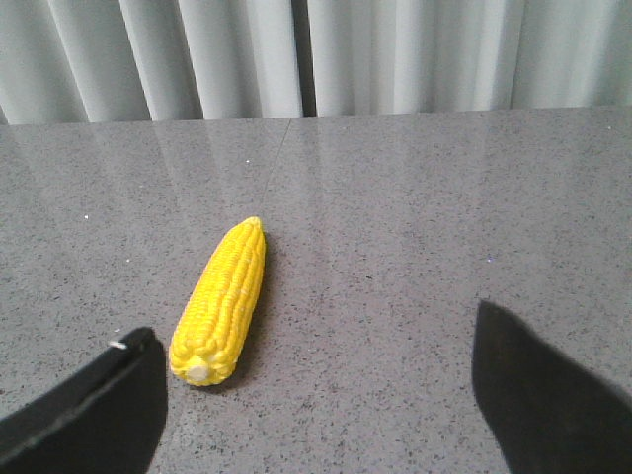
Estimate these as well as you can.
Distance from the claw tips to the corn is estimated at 218 millimetres.
